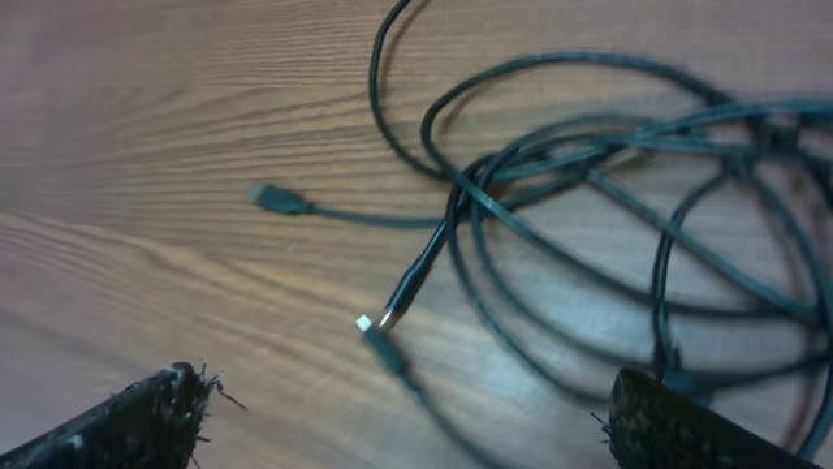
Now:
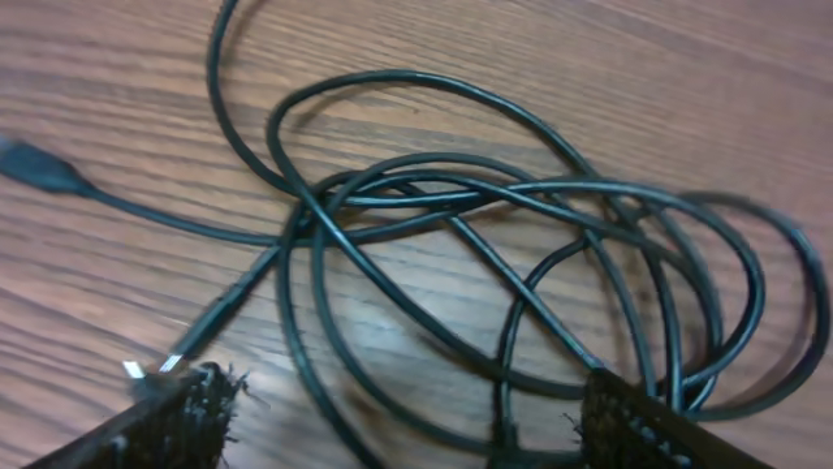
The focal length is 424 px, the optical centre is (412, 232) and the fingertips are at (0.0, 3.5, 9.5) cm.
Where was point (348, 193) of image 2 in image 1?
[491, 173]
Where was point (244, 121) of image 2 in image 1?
[403, 135]
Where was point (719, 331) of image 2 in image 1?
out of view
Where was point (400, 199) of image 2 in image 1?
[536, 169]
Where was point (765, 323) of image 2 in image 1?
out of view
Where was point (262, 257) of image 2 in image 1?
[434, 236]
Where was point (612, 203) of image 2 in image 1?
[761, 126]
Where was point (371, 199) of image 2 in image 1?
[512, 174]
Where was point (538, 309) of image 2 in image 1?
[686, 242]
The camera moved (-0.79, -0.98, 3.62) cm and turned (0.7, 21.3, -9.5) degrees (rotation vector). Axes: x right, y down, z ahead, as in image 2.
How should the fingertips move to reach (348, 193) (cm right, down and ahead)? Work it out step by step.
Same point in image 1: (491, 173)
Lens distortion: small
Corrected for the turn = (491, 173) rotated by (-0.7, -21.3, 9.5) degrees = (341, 179)
Parallax in y = 179 - 193 = -14 px
Pixels from centre = 179 - 232 = -53 px
Depth = (focal length · move down - pixels from centre · move ahead) / parallax = (424 · (-0.98) - (-53) · 3.62) / (-14) = (-415.52 - (-191.86)) / (-14) = -223.66 / (-14) = 16.0 cm
Right of the camera = (x - centre x) · depth / focal length = (348 - 412) · 16.0 / 424 = -2.4 cm
Down from the camera = (y - centre y) · depth / focal length = (193 - 232) · 16.0 / 424 = -1.5 cm
Offset = (right, down, depth) - fingertips = (-2.4, -1.5, 16.0) - (0.0, 3.5, 9.5) = (-2.4, -5.0, 6.5) cm
Is that point where the fingertips would close? no
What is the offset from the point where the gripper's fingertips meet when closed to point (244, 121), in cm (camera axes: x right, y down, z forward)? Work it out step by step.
Same point in image 1: (403, 135)
Lens distortion: small, but there's too little parallax to triangulate reliably
Depth ≈ 18.5 cm
Right of the camera = (x - centre x) · depth / focal length = (244 - 412) · 18.5 / 424 = -7.3 cm
Down from the camera = (y - centre y) · depth / focal length = (121 - 232) · 18.5 / 424 = -4.8 cm
Offset = (right, down, depth) - fingertips = (-7.3, -4.8, 18.5) - (0.0, 3.5, 9.5) = (-7.3, -8.3, 9.0) cm
Is that point where the fingertips would close? no
